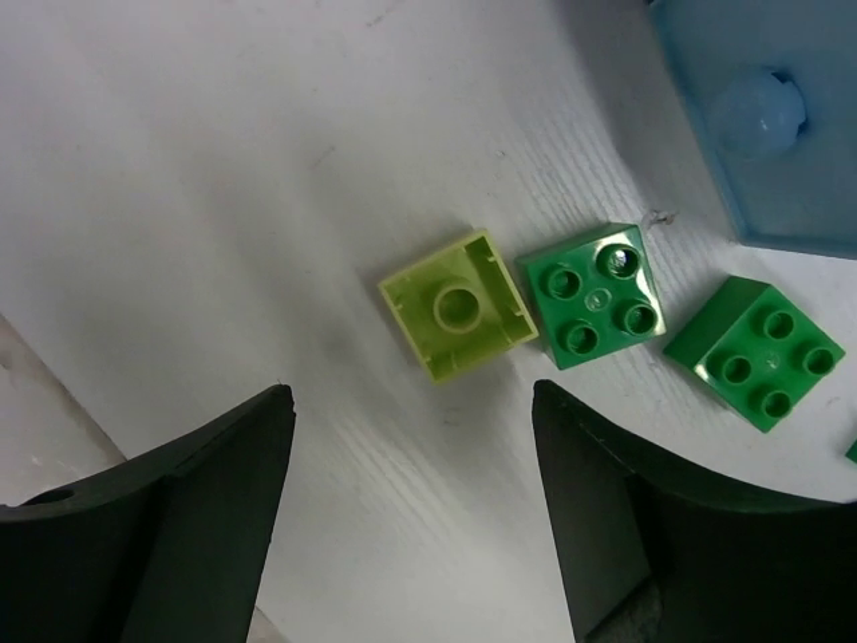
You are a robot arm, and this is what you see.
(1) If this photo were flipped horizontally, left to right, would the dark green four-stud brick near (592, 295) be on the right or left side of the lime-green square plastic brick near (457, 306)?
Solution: left
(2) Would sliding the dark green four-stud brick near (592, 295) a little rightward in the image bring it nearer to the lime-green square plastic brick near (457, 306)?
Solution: no
